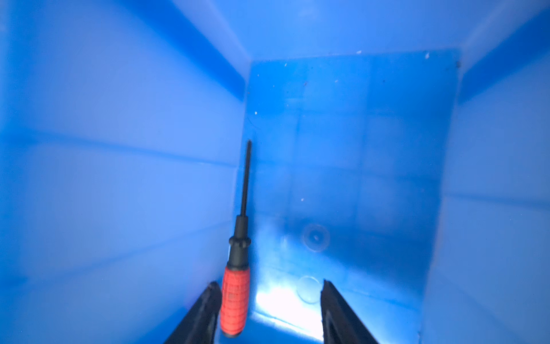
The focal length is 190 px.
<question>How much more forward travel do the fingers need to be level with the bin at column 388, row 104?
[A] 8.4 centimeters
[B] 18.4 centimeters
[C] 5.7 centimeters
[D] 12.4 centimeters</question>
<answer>C</answer>
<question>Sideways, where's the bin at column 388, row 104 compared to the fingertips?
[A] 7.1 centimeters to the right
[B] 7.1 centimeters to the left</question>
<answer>A</answer>
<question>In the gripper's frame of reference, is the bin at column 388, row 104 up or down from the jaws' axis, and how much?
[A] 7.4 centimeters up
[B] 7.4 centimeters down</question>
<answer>A</answer>
